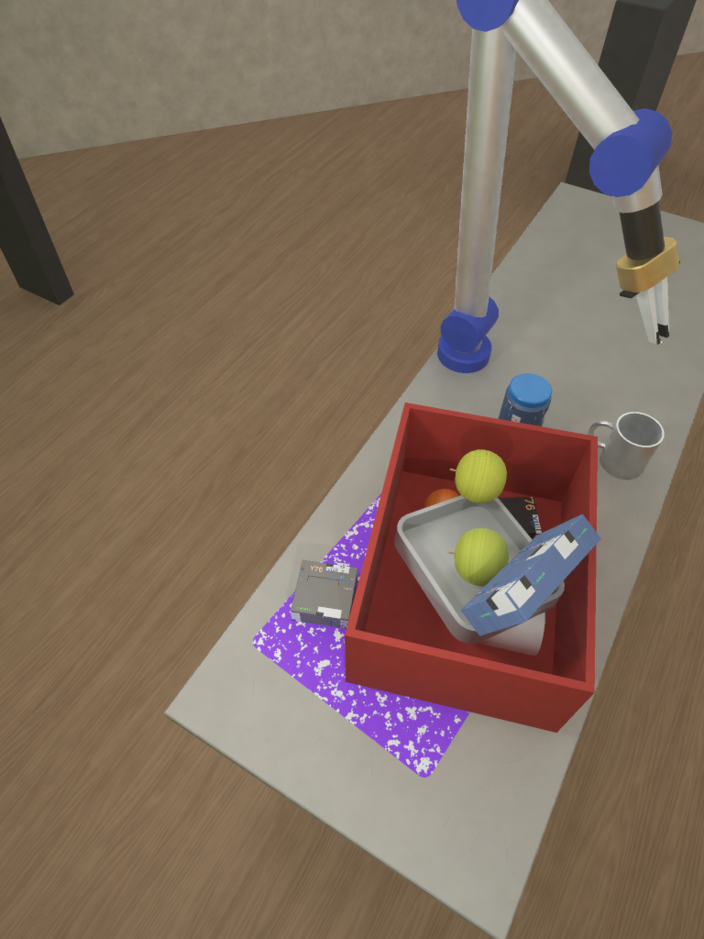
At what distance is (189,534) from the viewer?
179.0 cm

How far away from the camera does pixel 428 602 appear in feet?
3.283

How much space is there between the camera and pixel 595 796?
4.589 feet

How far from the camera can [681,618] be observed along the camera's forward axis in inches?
64.85

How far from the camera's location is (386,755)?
0.870m

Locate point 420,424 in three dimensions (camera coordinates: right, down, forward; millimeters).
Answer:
(111, -73, 1043)

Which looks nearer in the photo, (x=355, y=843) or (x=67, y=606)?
(x=355, y=843)

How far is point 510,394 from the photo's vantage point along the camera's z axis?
1.113 m

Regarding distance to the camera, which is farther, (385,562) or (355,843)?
(385,562)

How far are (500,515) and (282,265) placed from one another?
1832 mm

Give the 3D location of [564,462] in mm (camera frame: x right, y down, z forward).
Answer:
(341, -11, 1034)

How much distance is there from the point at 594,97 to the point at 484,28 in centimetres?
17.1

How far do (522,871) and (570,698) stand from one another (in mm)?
223

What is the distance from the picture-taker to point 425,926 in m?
1.259

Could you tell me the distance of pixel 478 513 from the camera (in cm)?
101.3

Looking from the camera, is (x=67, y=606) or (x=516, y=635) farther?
(x=67, y=606)

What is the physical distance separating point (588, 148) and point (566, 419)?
5.811ft
